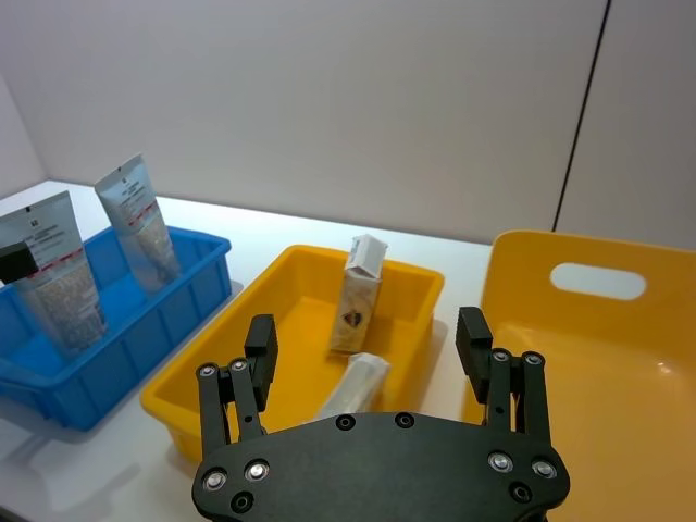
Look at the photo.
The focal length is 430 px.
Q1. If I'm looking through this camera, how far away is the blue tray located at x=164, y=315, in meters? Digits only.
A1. 0.425

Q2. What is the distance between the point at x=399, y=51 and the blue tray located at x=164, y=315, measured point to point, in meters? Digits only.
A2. 0.405

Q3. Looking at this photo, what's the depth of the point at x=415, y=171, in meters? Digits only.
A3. 0.594

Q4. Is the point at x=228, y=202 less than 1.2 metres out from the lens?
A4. yes

